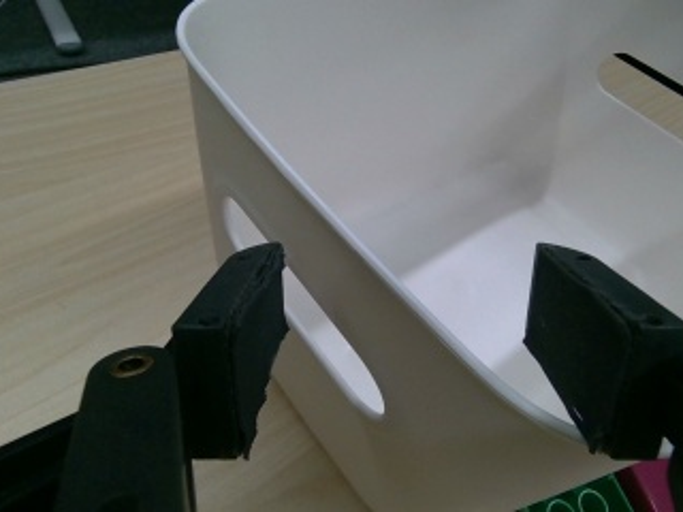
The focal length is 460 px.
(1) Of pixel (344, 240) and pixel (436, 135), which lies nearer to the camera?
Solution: Pixel (344, 240)
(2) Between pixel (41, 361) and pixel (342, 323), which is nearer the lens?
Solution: Pixel (342, 323)
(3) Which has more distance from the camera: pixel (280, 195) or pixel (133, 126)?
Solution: Pixel (133, 126)
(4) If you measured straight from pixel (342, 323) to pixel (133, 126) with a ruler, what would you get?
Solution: About 29.1 cm
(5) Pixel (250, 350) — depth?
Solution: About 7.8 cm
